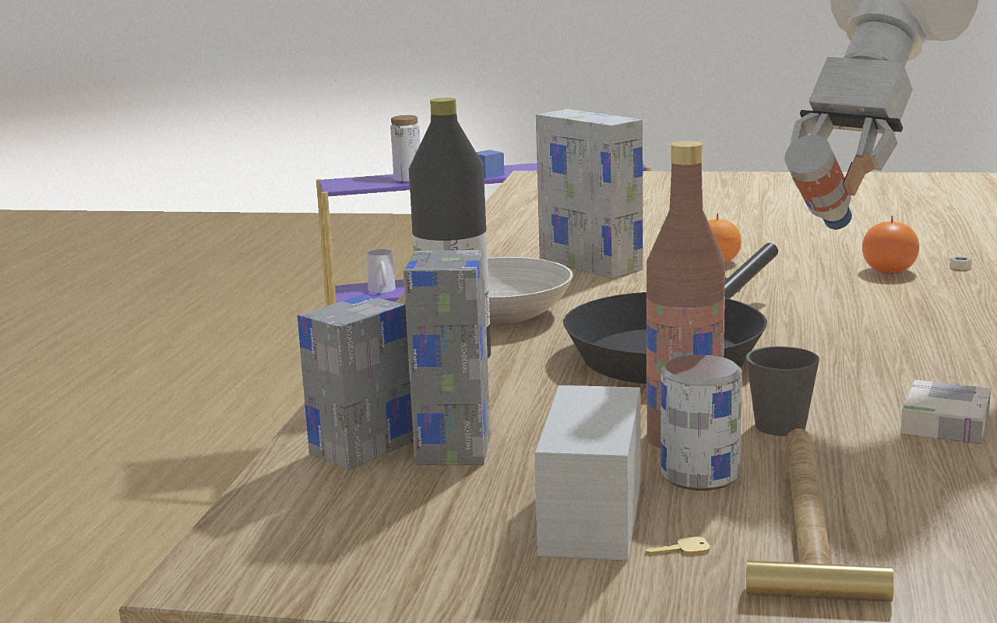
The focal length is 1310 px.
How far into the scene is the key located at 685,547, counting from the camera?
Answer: roughly 1101mm
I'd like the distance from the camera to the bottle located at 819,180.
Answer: roughly 1313mm
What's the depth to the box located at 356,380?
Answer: roughly 1268mm
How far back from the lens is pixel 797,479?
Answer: roughly 1174mm
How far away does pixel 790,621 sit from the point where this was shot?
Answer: roughly 990mm
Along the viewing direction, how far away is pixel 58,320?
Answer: roughly 4855mm
